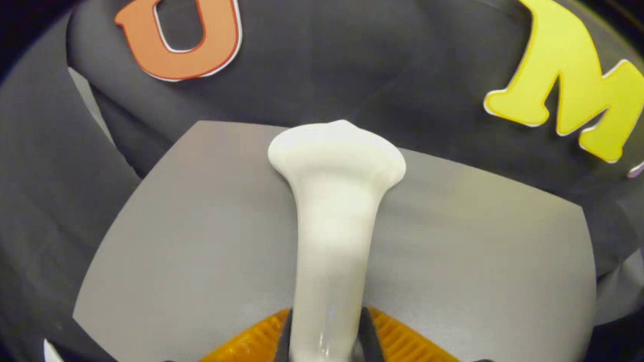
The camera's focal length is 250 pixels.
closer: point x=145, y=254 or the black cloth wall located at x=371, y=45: point x=145, y=254
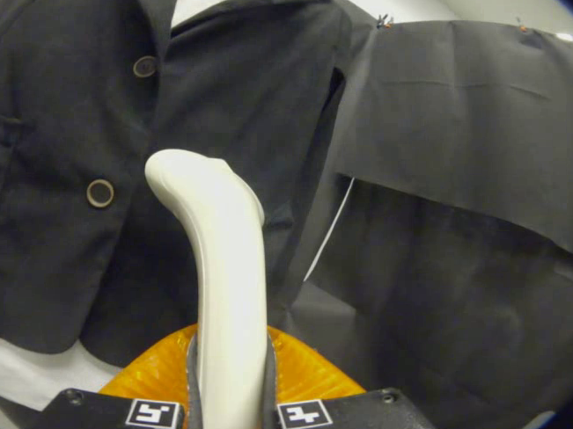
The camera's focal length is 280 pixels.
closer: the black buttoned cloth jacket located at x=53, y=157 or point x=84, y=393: point x=84, y=393
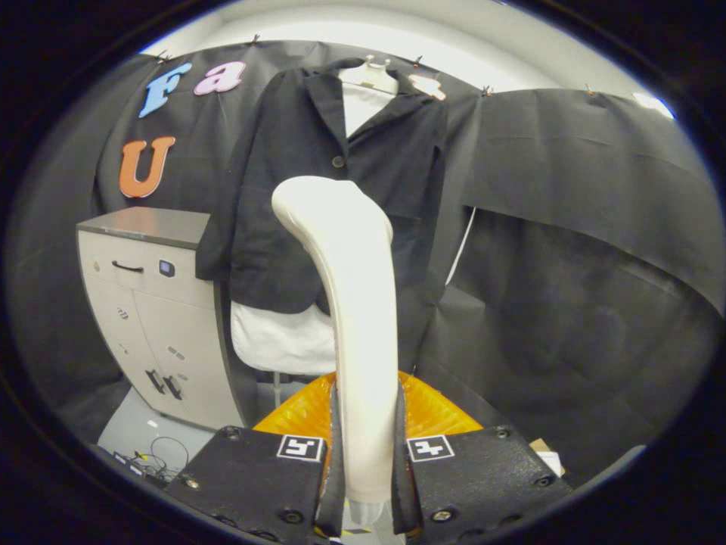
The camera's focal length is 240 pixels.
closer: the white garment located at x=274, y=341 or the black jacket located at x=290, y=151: black jacket
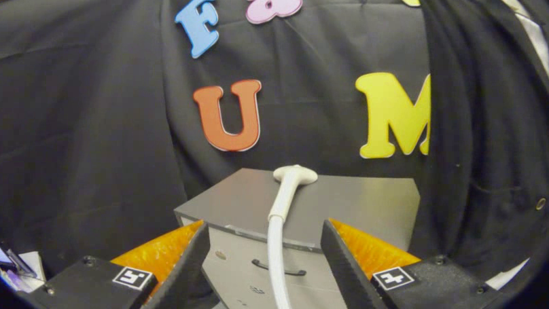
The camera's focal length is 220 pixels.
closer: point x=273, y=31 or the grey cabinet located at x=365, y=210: grey cabinet located at x=365, y=210
